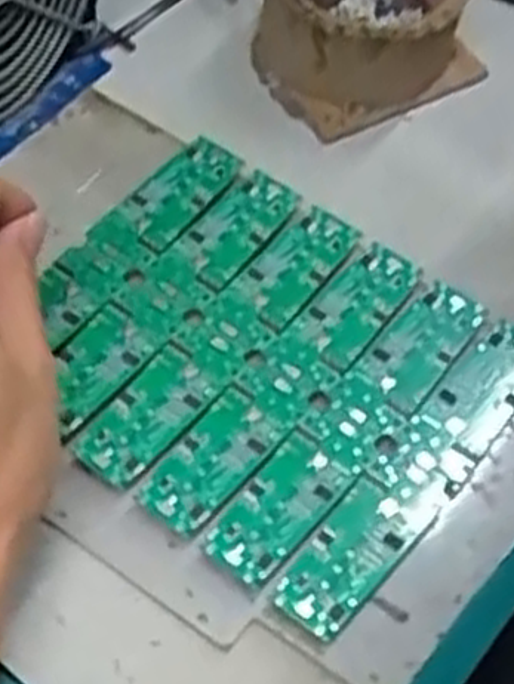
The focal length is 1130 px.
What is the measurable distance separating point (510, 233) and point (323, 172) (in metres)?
0.079

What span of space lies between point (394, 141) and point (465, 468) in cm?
16.5

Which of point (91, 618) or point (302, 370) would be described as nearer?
point (91, 618)

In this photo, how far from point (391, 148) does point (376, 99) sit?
0.024 metres

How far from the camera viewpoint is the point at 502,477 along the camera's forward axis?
0.411 metres

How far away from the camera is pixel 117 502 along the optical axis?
38.9 centimetres

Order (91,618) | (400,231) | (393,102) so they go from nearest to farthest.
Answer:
1. (91,618)
2. (400,231)
3. (393,102)

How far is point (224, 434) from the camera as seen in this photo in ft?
1.325

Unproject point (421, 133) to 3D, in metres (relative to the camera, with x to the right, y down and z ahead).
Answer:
(0.069, -0.088, 0.513)

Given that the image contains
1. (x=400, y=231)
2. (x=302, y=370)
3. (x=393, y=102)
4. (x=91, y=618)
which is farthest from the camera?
(x=393, y=102)

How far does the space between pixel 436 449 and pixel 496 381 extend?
0.126ft

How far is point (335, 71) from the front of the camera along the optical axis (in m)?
0.502

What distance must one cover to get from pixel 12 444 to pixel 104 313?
0.364 feet

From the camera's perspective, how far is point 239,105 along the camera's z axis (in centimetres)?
51.9

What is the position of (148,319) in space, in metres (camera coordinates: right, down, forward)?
(-0.041, -0.008, 0.429)

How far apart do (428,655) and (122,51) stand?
0.987ft

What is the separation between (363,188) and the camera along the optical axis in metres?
0.484

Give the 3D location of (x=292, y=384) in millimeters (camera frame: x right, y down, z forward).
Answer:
(13, 16, 420)

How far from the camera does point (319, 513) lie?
1.279ft

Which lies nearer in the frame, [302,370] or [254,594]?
[254,594]

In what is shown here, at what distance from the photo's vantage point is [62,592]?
0.370m

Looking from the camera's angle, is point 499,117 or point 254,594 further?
point 499,117

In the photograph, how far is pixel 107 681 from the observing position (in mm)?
357
